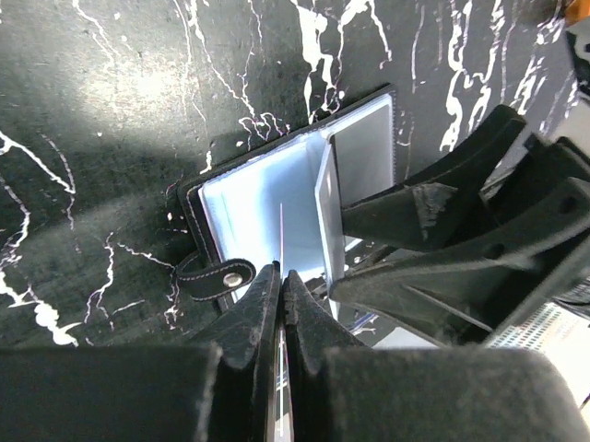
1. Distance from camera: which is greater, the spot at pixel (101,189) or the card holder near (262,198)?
card holder near (262,198)
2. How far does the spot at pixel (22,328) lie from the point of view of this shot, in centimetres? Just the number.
17.2
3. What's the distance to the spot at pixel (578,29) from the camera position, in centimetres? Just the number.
17.9
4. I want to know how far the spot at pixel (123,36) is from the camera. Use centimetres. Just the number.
14.8
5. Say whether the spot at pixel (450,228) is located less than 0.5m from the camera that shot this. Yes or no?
Yes.
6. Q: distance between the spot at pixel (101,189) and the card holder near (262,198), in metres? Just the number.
0.086
